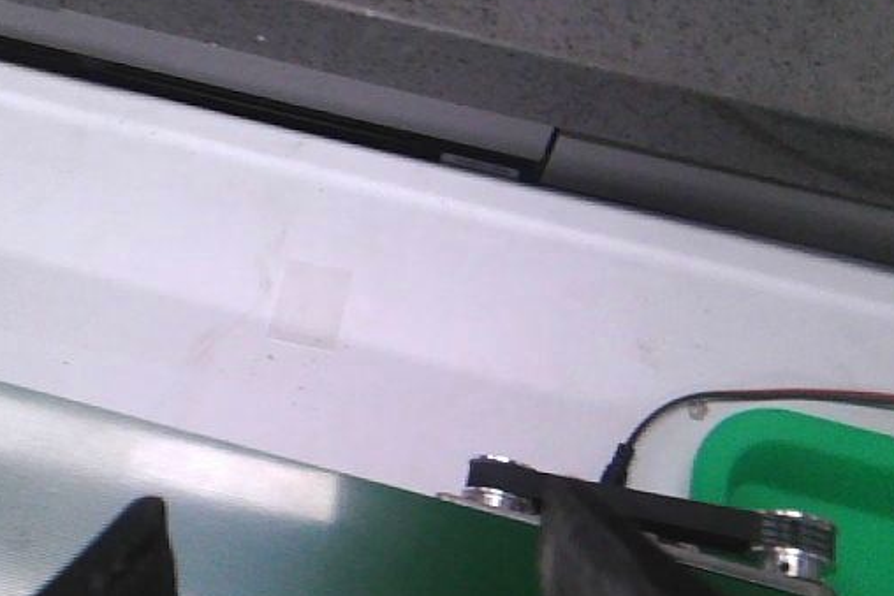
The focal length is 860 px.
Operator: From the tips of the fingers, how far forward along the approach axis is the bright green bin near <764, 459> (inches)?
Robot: 7.8 inches.
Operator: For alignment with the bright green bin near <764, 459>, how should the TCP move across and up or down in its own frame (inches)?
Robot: 6.3 inches to the right and 3.9 inches down.
